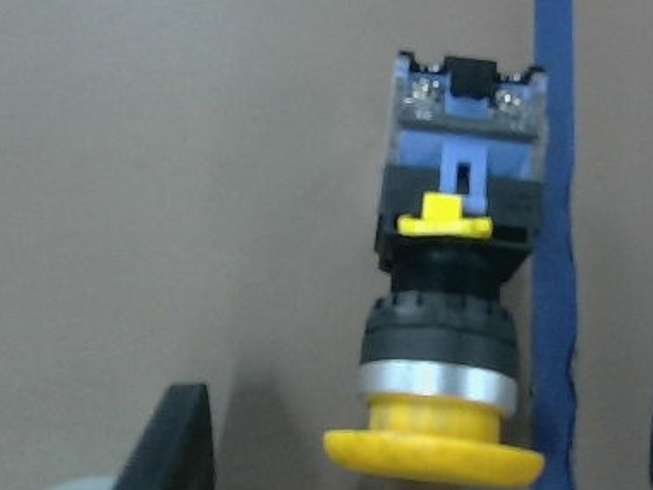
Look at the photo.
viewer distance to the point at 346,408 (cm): 16.8
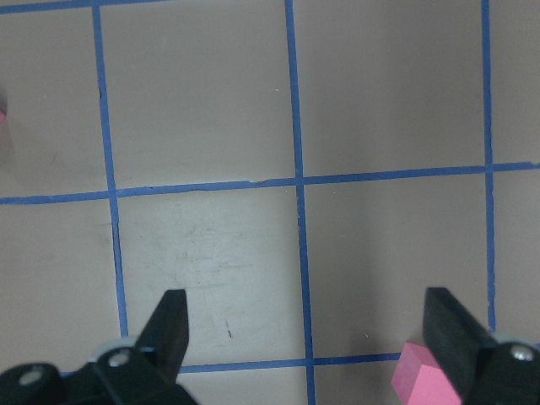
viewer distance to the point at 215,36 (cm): 48.8
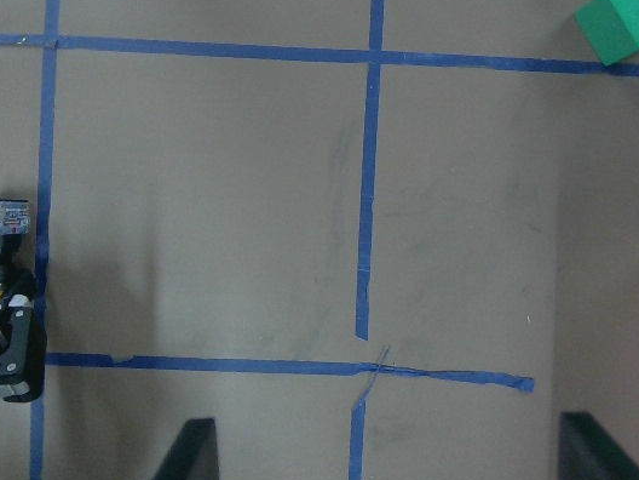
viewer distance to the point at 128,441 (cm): 43.9
